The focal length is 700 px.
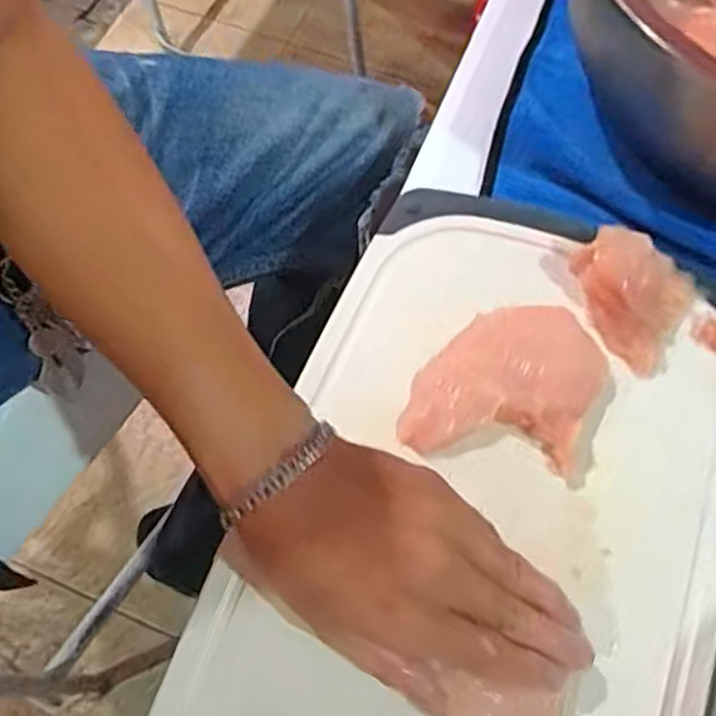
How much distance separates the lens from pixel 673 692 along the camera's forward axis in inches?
12.67

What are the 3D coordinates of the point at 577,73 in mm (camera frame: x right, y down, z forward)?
(143, -185, 457)

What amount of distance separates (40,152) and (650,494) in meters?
0.327

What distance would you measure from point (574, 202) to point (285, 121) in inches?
7.95

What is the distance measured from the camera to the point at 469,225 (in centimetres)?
42.5

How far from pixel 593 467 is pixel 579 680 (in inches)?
4.08

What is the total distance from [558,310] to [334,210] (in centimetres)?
18.5

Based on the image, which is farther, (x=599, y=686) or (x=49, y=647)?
(x=49, y=647)

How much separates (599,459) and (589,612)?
78 mm

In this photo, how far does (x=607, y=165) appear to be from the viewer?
17.46 inches

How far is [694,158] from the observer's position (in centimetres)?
43.5

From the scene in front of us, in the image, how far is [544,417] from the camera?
14.24 inches

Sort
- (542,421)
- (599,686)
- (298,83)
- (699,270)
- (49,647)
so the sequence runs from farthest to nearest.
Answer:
(49,647) > (298,83) > (699,270) > (542,421) > (599,686)

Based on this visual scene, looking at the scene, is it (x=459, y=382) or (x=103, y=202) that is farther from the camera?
(x=459, y=382)

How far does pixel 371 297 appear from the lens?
1.332ft

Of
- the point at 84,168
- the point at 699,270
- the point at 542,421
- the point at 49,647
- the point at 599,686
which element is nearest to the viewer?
the point at 84,168

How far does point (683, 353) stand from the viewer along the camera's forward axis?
390mm

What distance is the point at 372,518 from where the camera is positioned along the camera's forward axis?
0.286m

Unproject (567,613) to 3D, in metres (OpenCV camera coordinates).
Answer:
(0.095, 0.117, 0.319)

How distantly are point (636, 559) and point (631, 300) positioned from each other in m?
0.136

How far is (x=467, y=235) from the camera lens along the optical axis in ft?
1.385

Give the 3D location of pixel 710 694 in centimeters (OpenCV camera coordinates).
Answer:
(16.2, 15.5, 32.1)

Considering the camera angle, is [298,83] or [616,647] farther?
[298,83]
